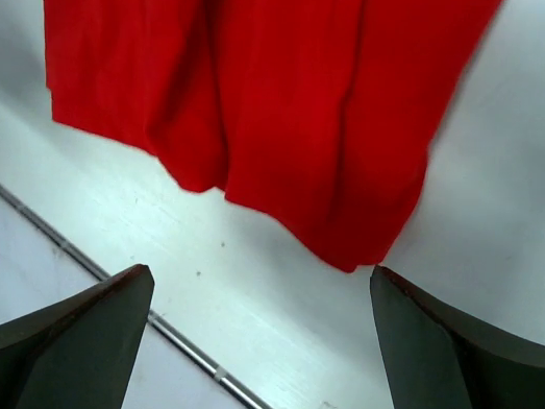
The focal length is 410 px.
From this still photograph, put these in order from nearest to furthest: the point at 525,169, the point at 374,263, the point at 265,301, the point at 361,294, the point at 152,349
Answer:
the point at 525,169, the point at 374,263, the point at 361,294, the point at 265,301, the point at 152,349

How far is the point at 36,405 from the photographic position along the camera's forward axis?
0.077 m

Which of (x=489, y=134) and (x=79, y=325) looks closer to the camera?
(x=79, y=325)

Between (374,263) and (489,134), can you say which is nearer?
(489,134)

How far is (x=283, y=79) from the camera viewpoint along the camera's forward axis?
6.26 inches

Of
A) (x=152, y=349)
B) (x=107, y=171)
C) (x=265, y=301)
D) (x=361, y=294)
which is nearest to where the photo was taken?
(x=361, y=294)

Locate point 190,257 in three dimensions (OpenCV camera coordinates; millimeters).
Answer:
(-50, 32, 245)

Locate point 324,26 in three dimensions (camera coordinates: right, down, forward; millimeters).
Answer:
(18, -61, 144)

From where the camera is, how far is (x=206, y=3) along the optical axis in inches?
6.34

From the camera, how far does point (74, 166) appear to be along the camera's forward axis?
0.889ft

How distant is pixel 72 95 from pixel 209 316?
5.94 inches

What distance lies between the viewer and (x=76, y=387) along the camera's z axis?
92 millimetres

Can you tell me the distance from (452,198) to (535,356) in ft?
0.292

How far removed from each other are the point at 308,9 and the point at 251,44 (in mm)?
28

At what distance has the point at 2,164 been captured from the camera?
323mm

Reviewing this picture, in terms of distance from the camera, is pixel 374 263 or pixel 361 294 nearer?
pixel 374 263

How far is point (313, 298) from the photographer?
206 mm

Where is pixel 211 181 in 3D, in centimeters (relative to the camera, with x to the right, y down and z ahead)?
(-2.8, -1.1, 18.7)

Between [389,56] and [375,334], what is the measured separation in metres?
0.125

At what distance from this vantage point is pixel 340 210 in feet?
0.550

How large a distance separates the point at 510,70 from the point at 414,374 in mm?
94

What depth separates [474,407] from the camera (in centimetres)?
7.0

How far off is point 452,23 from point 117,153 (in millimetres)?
188
